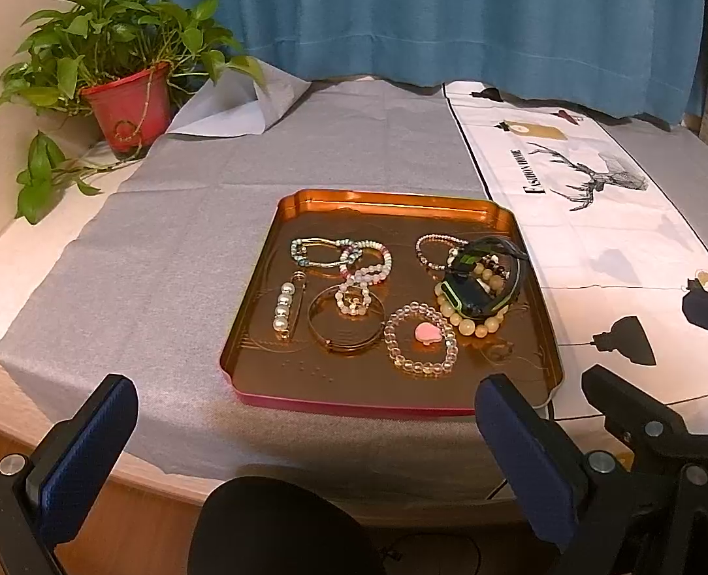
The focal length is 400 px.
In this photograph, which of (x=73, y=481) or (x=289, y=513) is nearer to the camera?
(x=73, y=481)

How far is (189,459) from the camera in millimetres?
325

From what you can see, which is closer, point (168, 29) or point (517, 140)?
point (168, 29)

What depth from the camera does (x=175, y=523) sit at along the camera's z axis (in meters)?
0.679

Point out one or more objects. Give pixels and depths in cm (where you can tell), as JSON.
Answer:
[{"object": "grey cloth", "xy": [177, 234], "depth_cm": 41.5}, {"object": "potted plant", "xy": [125, 77], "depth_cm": 46.1}, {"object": "crowded bracelets", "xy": [422, 339]}, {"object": "tray", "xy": [393, 202], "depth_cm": 43.6}]

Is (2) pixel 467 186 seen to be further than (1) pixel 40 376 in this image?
Yes

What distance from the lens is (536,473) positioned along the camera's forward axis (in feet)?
0.256

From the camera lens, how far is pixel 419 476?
0.302 m

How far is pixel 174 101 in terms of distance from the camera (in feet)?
1.920

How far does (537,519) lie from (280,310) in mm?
273

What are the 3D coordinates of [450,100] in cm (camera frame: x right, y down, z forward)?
(19.6, -35.5, 70.4)

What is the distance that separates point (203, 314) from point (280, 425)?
0.414 ft

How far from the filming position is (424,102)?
2.292 feet

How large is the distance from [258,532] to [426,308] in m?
0.214

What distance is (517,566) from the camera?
1.874 feet

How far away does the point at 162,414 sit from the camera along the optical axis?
27.6cm

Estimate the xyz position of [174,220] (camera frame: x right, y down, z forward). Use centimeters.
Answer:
(-21.1, -7.8, 43.6)

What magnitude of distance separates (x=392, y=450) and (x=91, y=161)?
66.9 cm
